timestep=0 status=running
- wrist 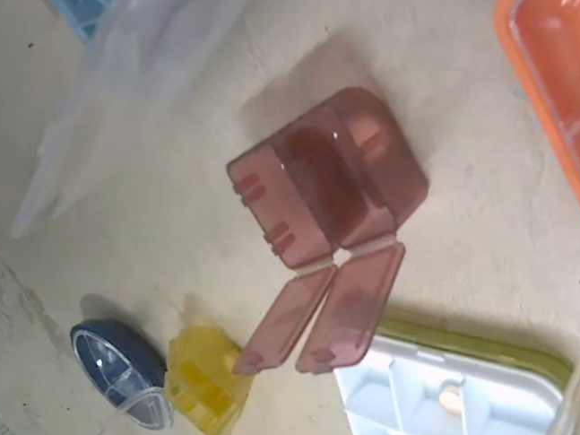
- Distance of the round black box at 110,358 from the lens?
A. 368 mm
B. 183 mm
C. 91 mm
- A.
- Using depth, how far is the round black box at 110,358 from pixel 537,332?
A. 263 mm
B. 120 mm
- A.
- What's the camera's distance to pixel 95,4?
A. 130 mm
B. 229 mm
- B.
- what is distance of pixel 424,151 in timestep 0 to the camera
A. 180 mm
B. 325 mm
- A.
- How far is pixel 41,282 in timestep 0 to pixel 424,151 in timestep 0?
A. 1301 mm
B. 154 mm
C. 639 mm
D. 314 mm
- D.
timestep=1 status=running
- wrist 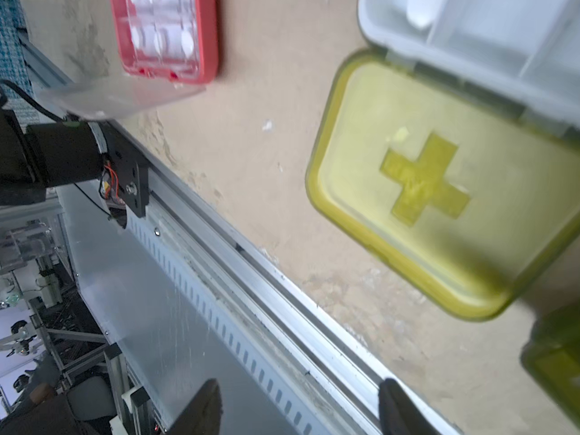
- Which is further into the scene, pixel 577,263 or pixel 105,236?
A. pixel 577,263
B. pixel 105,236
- B.
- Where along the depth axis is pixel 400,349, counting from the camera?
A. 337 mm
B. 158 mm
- B.
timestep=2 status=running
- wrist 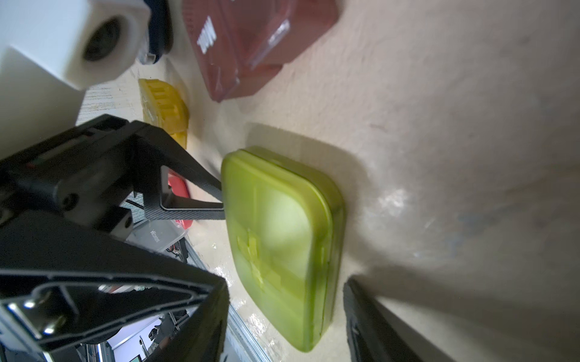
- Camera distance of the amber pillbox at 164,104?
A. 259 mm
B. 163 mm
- B.
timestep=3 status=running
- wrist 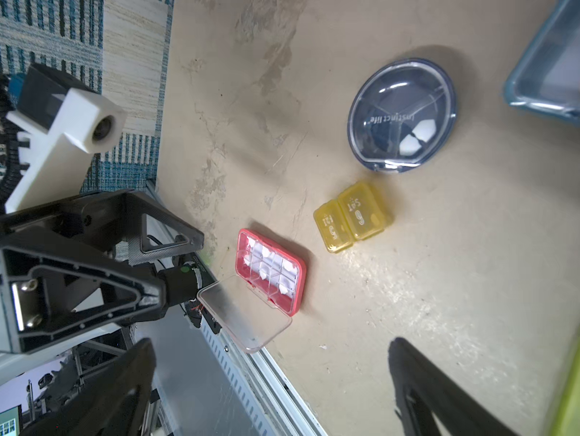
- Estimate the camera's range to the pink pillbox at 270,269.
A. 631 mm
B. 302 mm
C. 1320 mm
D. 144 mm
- B.
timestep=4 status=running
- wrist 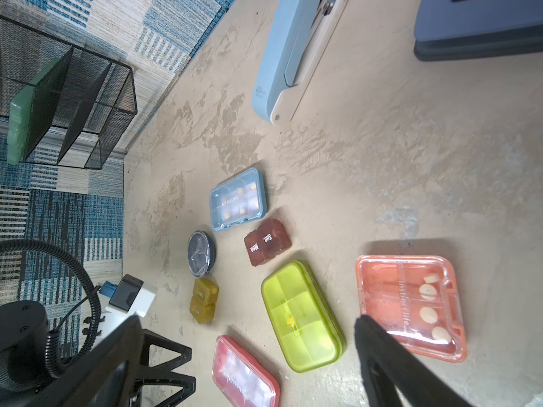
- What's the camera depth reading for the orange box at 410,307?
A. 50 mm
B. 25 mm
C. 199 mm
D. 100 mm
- C.
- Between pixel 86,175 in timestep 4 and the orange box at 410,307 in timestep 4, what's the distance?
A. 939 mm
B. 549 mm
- A.
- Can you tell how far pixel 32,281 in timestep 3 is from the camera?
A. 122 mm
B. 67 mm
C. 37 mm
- A.
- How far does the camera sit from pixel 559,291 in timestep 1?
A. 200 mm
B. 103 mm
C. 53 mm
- B.
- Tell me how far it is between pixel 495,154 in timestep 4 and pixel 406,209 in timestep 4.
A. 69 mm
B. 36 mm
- A.
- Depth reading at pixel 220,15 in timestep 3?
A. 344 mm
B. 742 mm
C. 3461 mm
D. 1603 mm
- A.
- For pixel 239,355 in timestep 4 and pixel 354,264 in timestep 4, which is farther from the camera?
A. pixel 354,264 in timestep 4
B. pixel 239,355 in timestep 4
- B.
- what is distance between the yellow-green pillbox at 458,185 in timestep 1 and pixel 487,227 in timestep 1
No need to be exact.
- 18 mm
